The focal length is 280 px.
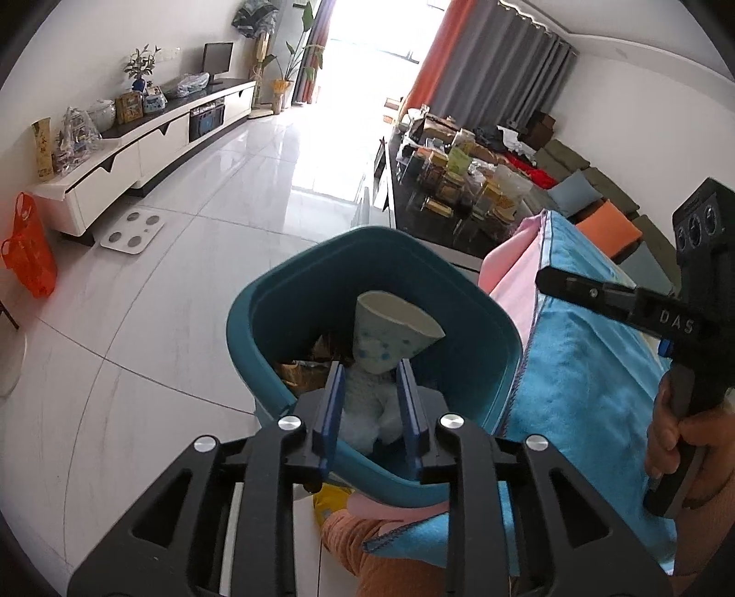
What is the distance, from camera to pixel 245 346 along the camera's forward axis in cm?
14.2

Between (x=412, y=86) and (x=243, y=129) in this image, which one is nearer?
(x=243, y=129)

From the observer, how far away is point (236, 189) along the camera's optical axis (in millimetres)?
1335

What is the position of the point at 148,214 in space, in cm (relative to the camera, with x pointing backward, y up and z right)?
(-100.3, 39.3, -105.9)

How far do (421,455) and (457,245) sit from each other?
2.764ft

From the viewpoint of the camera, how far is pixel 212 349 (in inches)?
30.07

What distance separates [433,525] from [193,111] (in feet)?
6.429

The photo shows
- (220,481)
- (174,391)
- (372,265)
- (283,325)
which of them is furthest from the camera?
(174,391)

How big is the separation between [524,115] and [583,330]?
12.563 feet

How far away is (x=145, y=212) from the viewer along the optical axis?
1001 mm

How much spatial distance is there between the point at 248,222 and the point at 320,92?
2.875 metres

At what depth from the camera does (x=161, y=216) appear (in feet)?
3.371

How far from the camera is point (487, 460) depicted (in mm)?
59

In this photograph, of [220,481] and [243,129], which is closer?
[220,481]

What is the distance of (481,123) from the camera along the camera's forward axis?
2.853 metres

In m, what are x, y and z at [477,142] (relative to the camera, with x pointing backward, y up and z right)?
(-2.164, 1.408, 0.981)

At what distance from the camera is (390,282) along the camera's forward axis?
28.4 centimetres

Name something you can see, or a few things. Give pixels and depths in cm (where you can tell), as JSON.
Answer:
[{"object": "cluttered dark coffee table", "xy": [459, 193], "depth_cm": 95.0}, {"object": "white TV cabinet", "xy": [137, 152]}, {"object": "teal trash bin", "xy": [483, 331], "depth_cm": 25.4}, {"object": "scale", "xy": [133, 229], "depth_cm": 91.7}, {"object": "orange bag", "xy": [27, 248]}]
